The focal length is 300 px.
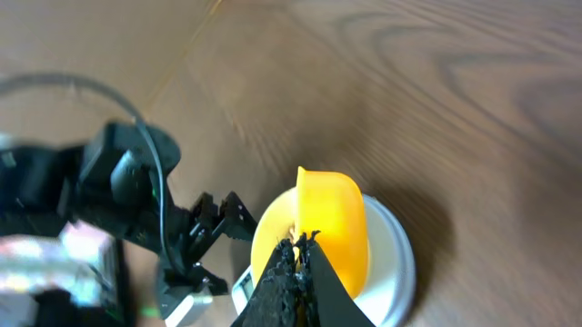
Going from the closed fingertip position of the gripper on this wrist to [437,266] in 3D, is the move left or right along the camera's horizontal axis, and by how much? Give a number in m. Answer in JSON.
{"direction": "right", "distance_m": 0.134}

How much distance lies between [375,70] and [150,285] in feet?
1.72

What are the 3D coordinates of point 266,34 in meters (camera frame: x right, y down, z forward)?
(-0.044, -0.264, 0.607)

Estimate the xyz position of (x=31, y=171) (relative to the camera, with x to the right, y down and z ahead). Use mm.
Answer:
(-227, 8, 258)

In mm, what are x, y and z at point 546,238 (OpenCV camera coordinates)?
(198, 59, 224)

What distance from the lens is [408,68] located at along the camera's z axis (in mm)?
359

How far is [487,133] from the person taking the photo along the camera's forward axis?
0.908ft

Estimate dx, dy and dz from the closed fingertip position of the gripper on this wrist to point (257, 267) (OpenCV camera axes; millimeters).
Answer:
(-30, 70, 196)

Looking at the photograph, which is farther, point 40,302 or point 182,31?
point 182,31

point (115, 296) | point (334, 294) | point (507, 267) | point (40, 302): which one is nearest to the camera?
point (334, 294)

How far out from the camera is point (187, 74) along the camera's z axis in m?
0.79

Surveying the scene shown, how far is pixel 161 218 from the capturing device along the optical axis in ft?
0.87

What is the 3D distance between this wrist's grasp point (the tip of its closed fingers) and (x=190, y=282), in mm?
218

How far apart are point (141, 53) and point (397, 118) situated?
30.33 inches

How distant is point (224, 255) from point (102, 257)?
1.222 feet

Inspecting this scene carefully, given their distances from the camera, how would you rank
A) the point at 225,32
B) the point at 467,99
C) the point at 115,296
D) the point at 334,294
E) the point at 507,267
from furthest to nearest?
the point at 225,32 → the point at 115,296 → the point at 467,99 → the point at 507,267 → the point at 334,294

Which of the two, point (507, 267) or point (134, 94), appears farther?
point (134, 94)

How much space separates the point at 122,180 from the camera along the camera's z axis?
10.48 inches

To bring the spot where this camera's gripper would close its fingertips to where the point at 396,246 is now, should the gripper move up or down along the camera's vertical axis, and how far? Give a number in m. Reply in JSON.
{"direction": "down", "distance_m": 0.040}

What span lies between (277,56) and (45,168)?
1.317 feet

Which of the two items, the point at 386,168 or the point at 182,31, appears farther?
the point at 182,31

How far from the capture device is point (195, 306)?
0.27 metres

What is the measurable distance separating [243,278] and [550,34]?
0.42 meters

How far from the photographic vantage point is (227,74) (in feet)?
2.13

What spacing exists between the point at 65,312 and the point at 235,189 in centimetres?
33.8

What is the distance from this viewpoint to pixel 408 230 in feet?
0.95

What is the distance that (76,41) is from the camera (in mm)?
750
